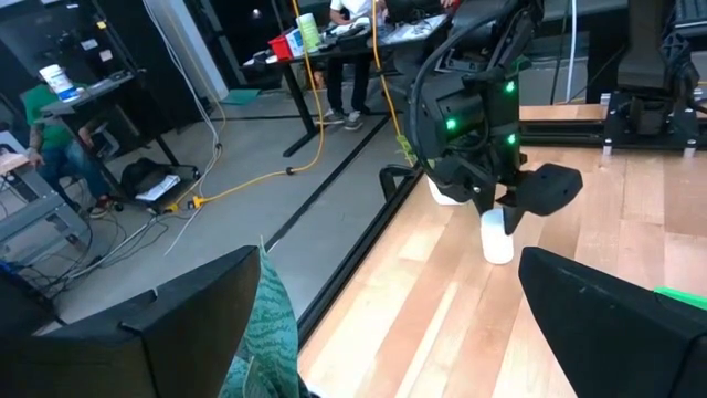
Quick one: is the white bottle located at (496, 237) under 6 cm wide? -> yes
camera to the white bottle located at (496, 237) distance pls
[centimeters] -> 49.7 cm
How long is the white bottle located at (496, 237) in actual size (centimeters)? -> 8.1 cm
